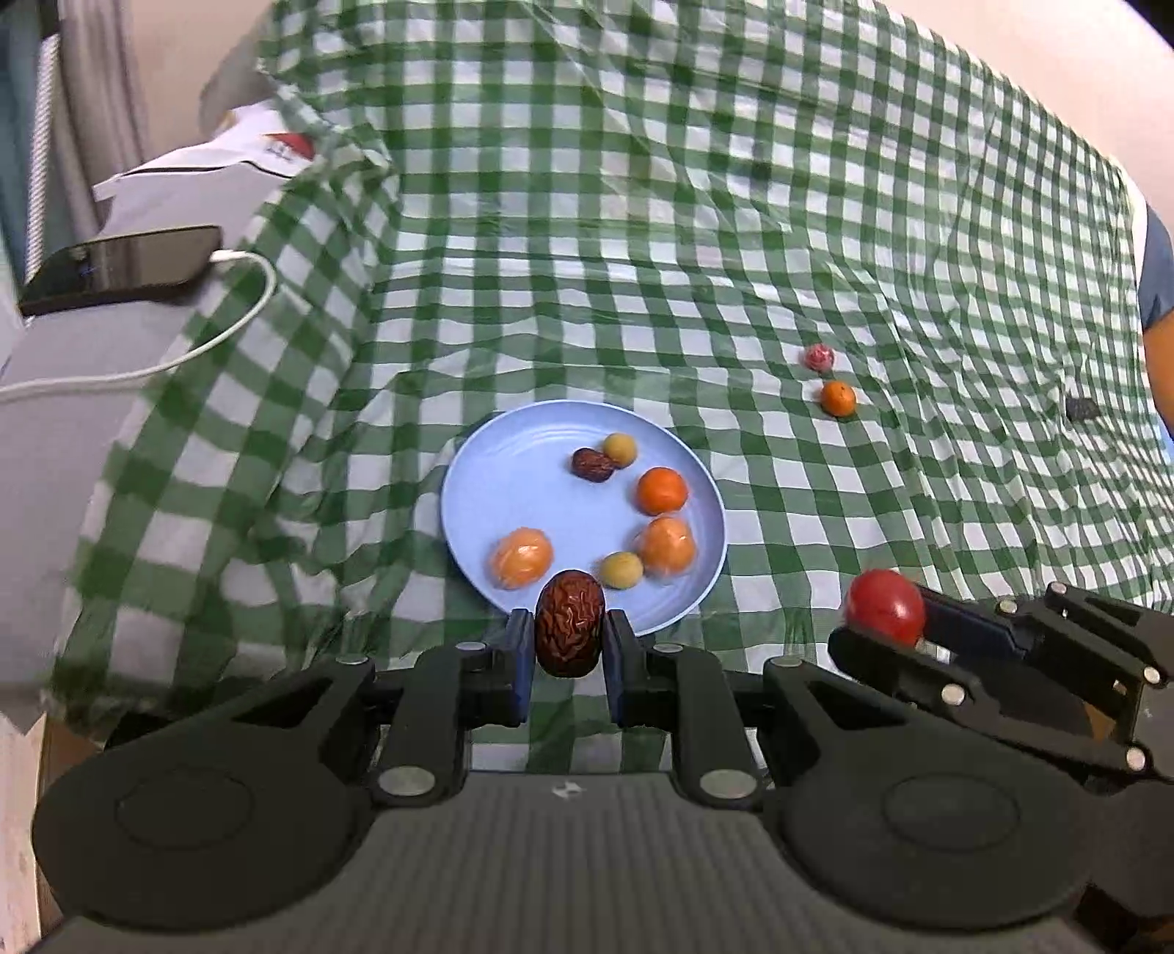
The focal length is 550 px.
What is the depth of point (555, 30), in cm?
48.1
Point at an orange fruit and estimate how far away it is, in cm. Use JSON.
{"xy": [839, 399], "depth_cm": 49.4}
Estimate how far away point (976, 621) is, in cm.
14.2
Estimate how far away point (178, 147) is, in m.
0.64
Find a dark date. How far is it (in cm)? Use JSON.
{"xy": [593, 465], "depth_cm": 40.4}
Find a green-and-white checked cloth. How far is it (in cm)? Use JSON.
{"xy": [661, 219], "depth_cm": 62.5}
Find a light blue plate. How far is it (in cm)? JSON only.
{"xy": [514, 483], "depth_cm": 39.8}
